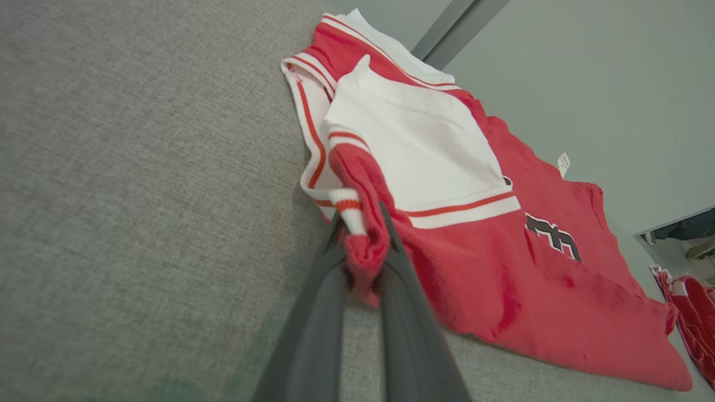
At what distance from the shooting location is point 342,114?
0.541 feet

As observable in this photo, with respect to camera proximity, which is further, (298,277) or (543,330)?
(543,330)

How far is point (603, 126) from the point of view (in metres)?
0.658

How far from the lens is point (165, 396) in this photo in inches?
3.21

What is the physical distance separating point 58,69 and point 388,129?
6.19 inches

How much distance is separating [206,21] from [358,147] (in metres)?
0.125

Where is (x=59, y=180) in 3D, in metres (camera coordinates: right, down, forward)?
(-0.097, -0.006, 0.088)

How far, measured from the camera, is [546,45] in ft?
1.747

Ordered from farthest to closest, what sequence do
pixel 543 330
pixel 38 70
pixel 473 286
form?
pixel 543 330 → pixel 473 286 → pixel 38 70

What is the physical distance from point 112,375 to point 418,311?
8.7cm

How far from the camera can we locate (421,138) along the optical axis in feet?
0.627

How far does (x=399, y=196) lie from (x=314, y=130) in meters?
0.058

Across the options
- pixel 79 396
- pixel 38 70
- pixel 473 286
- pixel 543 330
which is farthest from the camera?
pixel 543 330

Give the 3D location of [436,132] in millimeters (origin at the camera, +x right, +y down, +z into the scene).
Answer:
(53, -46, 193)

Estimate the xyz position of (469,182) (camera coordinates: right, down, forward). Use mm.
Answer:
(74, -12, 191)

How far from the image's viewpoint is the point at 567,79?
1.900 feet

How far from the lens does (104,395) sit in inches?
2.94

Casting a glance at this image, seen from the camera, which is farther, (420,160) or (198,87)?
(420,160)

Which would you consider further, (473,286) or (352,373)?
(473,286)

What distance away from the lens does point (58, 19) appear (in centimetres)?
11.0

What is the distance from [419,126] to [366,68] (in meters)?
0.057

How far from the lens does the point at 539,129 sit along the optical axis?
0.679 metres

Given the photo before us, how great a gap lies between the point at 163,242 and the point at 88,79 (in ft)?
0.245
